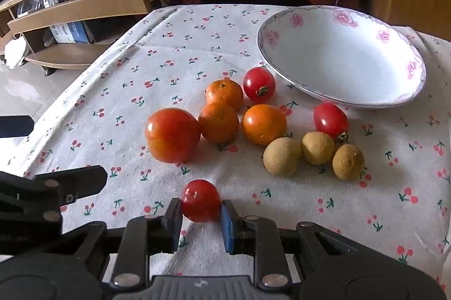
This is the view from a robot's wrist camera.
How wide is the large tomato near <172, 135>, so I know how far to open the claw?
roughly 1.7 in

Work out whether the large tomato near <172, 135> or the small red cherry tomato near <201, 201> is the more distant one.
the large tomato

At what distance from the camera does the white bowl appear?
roughly 9.1 in

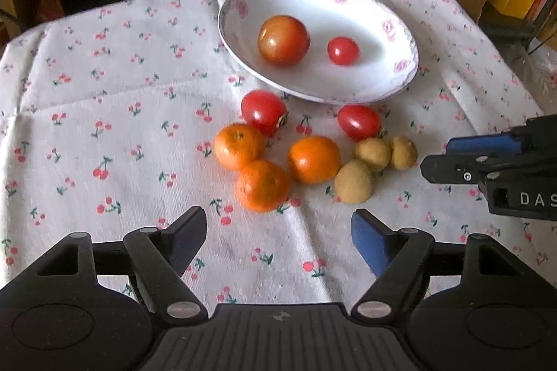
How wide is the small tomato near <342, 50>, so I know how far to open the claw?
roughly 1.2 in

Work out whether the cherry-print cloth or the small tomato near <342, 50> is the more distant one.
the small tomato

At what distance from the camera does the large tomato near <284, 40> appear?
roughly 9.8 in

